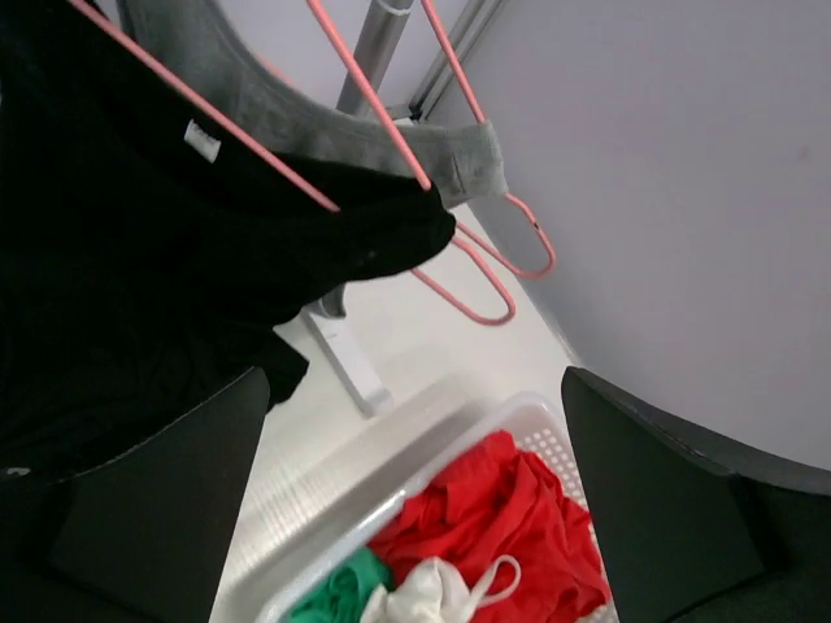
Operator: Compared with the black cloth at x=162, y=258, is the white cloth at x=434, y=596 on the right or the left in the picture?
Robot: right
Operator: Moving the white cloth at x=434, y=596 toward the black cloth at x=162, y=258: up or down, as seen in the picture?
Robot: up
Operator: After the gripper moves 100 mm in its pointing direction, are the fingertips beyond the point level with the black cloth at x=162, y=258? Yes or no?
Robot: No
